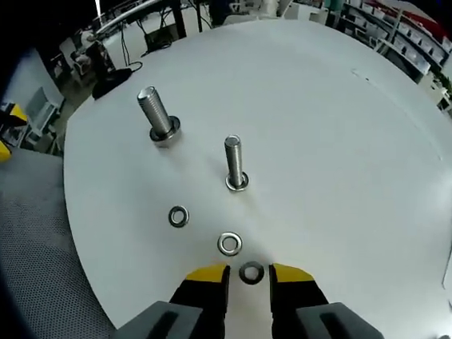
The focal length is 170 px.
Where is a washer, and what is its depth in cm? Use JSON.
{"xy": [177, 208], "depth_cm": 14.0}
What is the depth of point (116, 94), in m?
0.24
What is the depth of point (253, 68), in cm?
22.7
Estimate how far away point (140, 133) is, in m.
0.18
